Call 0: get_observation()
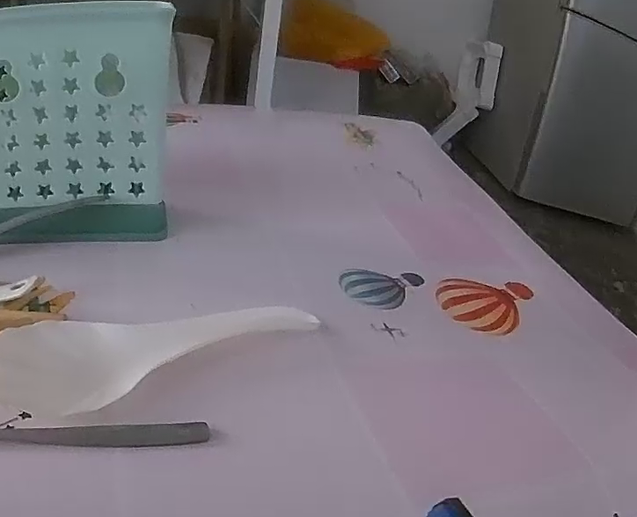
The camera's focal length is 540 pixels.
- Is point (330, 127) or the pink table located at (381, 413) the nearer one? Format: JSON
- {"value": "pink table located at (381, 413)"}
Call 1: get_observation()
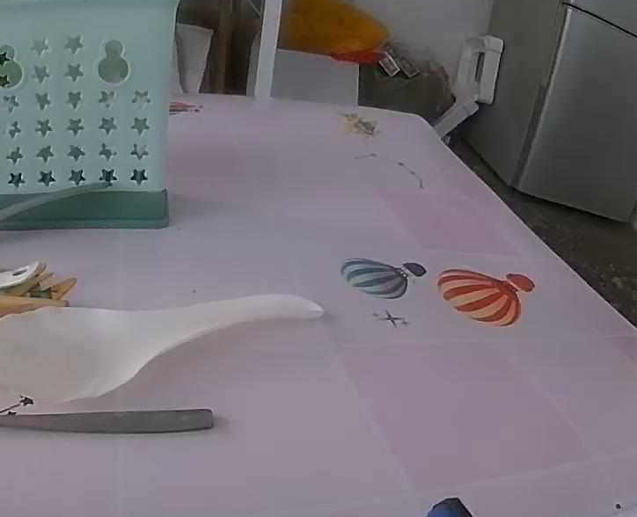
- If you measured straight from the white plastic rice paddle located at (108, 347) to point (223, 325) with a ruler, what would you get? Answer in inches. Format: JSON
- {"value_in": 2.2}
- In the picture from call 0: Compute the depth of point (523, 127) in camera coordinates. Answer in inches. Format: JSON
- {"value_in": 73.1}
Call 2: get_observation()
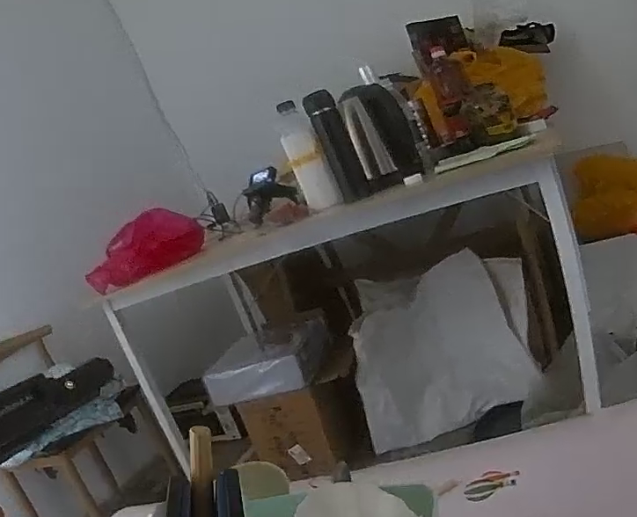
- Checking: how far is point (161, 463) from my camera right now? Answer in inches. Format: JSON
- {"value_in": 73.6}
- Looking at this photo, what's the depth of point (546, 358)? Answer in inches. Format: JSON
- {"value_in": 57.8}
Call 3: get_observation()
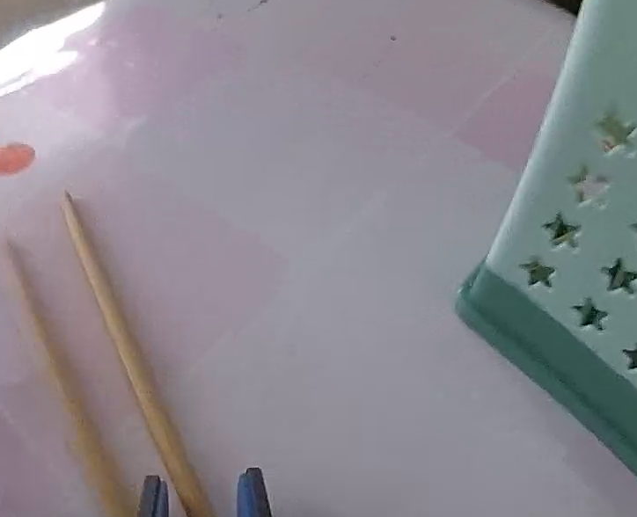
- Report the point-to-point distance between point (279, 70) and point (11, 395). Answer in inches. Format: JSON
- {"value_in": 7.3}
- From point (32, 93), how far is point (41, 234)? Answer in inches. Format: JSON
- {"value_in": 4.1}
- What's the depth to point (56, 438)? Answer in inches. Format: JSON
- {"value_in": 5.2}
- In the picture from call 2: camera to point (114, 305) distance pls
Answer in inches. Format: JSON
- {"value_in": 51.4}
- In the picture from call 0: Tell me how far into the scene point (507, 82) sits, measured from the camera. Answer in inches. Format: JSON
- {"value_in": 77.3}
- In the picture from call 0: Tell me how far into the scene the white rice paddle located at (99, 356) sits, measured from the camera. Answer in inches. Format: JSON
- {"value_in": 8.8}
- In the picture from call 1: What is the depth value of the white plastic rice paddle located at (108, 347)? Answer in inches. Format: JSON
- {"value_in": 8.7}
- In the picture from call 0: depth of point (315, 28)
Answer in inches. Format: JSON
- {"value_in": 75.3}
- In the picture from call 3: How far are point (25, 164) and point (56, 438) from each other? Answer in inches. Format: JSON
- {"value_in": 5.0}
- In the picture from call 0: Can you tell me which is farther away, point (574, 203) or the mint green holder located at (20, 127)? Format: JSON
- {"value": "point (574, 203)"}
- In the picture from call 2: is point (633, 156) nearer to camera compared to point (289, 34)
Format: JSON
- {"value": true}
